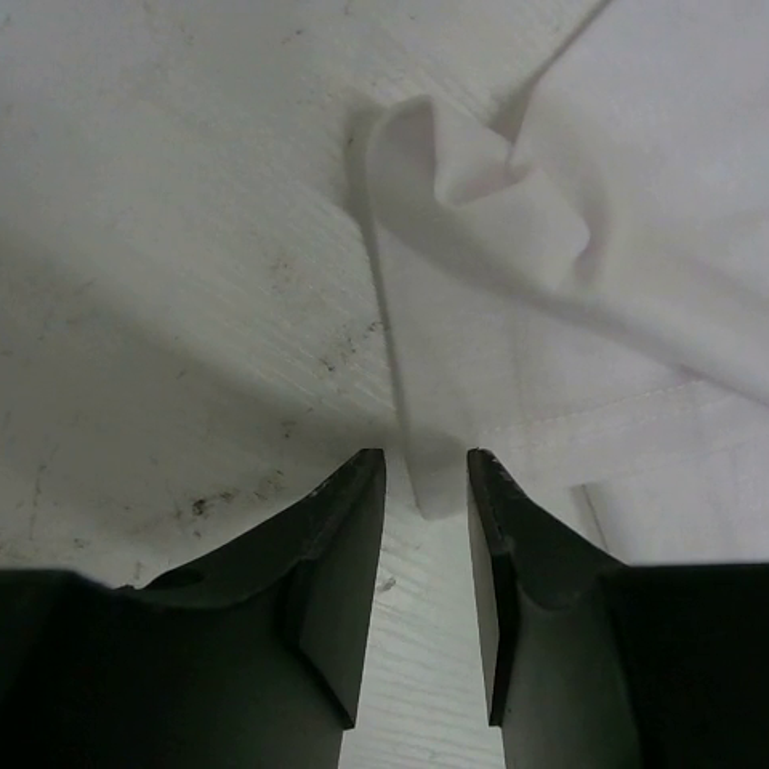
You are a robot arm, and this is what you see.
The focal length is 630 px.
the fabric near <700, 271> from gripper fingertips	9.5 cm
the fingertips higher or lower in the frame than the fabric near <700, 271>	lower
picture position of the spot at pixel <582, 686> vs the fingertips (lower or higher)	lower
